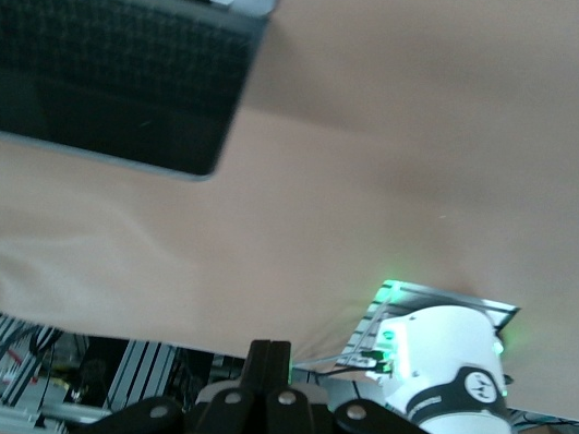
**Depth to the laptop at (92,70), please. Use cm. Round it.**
Around 39 cm

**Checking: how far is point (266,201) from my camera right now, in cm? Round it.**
Around 48 cm

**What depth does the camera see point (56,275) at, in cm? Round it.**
Around 61 cm

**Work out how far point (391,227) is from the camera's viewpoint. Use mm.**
Around 494 mm

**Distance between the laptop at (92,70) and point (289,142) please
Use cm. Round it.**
Around 19 cm

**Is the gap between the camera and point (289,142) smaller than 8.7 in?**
No

